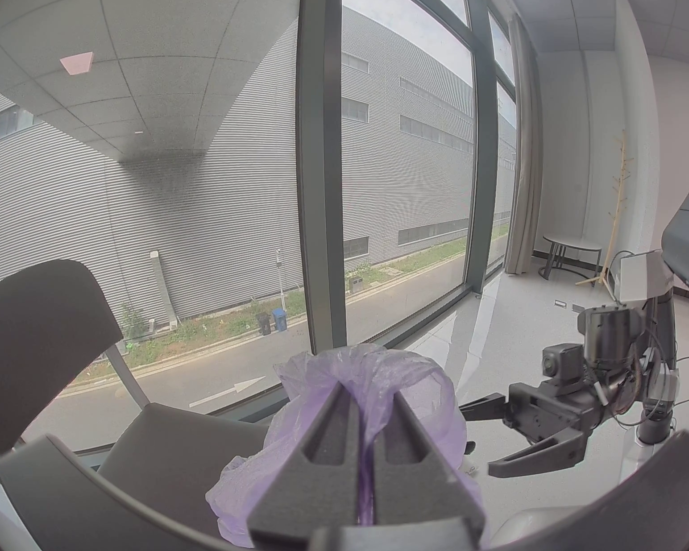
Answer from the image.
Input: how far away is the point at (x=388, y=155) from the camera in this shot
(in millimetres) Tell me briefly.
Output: Looks like 969 mm.
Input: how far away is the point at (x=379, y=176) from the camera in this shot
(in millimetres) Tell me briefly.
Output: Looks like 978 mm.
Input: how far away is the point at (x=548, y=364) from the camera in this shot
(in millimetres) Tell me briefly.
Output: Looks like 162 mm.
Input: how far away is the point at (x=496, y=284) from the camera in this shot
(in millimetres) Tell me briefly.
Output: Looks like 1956 mm.
